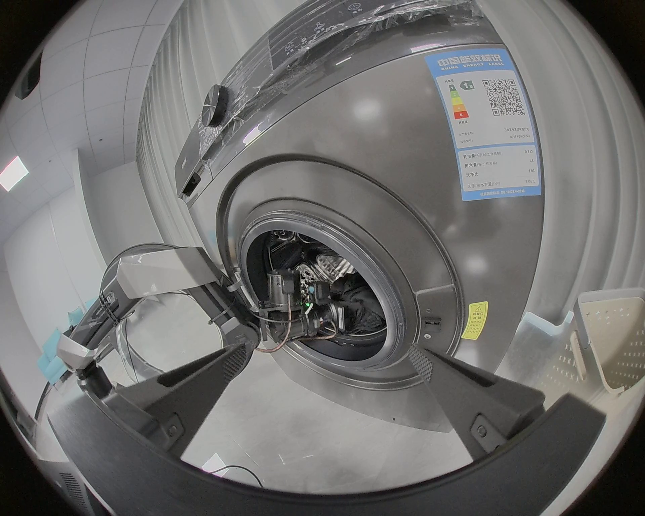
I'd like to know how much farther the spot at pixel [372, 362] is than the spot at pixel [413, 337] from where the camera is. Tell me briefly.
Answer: by 7.0 cm
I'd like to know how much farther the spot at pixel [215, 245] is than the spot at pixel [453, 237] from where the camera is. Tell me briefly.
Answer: by 24.5 cm
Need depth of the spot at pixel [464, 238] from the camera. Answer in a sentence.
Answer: The depth is 11.3 cm.
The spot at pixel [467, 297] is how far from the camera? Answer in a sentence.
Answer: It's 13.1 cm away.
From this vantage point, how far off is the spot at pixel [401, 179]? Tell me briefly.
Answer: About 12.1 cm.
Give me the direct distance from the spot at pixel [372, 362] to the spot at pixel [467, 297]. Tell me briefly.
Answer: Just about 20.2 cm.
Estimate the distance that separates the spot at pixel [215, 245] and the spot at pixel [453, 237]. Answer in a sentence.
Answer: My estimate is 42.7 cm.
